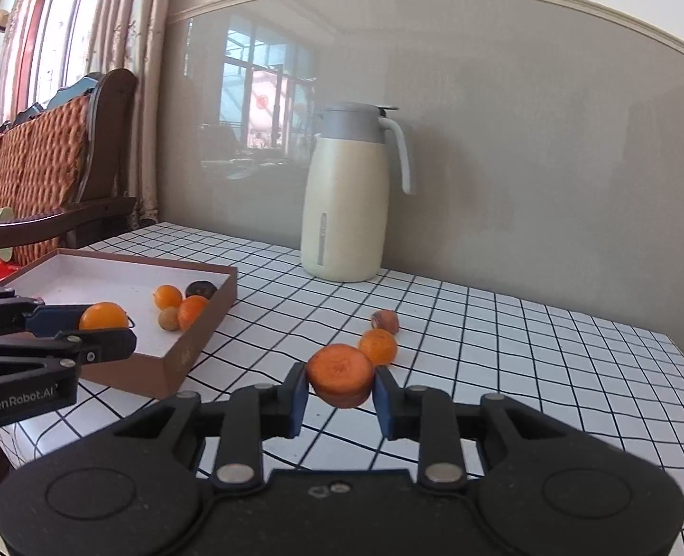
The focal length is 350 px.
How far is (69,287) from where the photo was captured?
41.9 cm

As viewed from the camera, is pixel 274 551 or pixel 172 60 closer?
pixel 274 551

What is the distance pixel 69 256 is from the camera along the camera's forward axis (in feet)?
1.449

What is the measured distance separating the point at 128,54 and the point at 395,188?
2.609ft

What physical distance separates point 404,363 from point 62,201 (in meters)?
0.846

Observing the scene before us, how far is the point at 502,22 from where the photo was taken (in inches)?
17.57

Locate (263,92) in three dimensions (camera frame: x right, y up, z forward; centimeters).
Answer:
(-16.2, 38.4, 64.8)

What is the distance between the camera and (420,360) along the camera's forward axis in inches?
14.47

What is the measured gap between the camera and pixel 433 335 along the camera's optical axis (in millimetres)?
423

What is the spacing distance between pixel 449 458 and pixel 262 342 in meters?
0.332

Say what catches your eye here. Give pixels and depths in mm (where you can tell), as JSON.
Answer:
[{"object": "carrot stub", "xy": [386, 320]}, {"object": "wooden chair", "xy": [51, 166], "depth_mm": 680}, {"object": "box", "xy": [193, 347], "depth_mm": 315}, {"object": "carrot chunk", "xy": [340, 374], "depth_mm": 130}]

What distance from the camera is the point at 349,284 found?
1.789 feet

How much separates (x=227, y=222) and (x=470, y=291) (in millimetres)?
536

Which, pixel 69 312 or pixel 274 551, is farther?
pixel 69 312

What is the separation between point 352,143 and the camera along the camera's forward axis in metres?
0.483

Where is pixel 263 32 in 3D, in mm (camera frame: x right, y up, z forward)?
(-163, 520, 605)

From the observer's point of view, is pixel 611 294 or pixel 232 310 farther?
pixel 611 294

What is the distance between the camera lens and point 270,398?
9.7 centimetres
